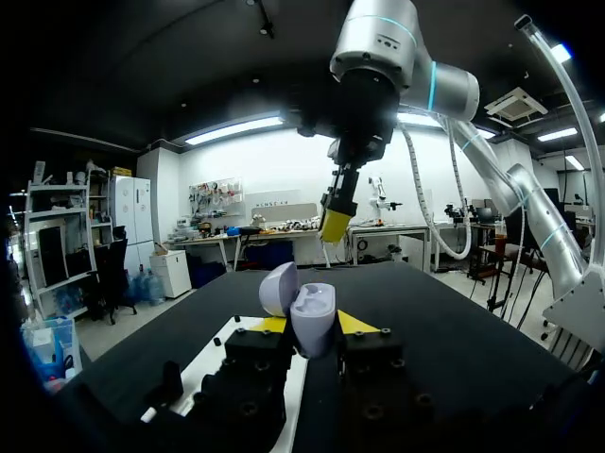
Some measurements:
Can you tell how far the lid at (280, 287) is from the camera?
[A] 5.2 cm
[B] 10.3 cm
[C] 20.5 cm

B

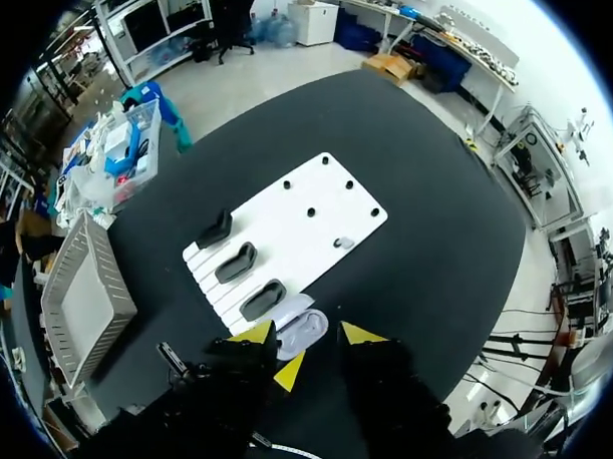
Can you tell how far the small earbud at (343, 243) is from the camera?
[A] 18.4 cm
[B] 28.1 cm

B

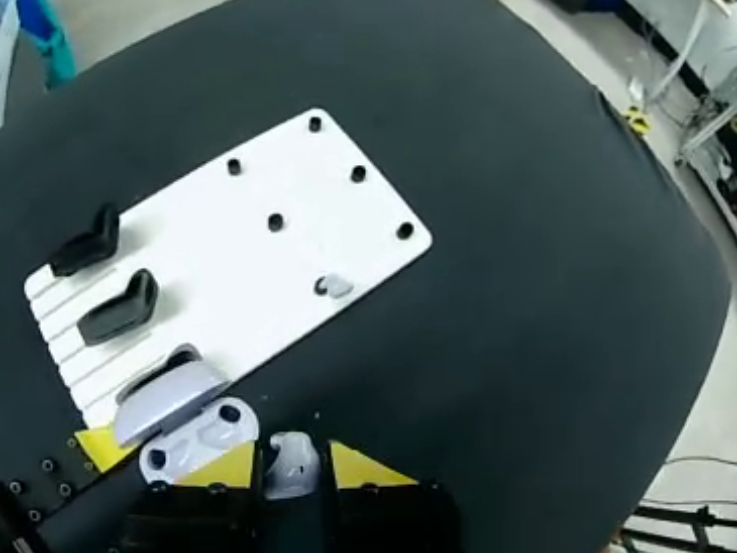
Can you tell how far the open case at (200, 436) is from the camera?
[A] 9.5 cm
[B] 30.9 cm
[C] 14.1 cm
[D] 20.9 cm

C

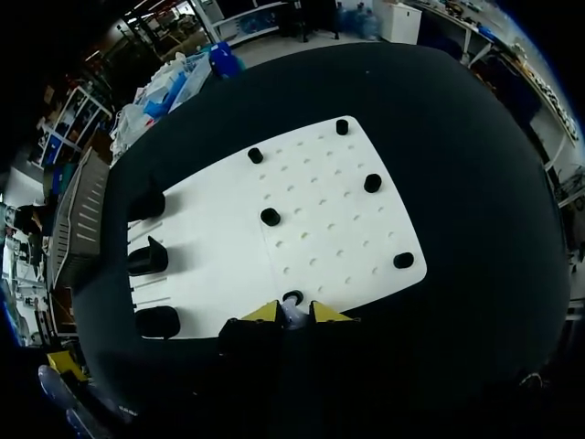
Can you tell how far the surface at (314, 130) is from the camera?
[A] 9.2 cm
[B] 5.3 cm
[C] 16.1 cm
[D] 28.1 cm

C

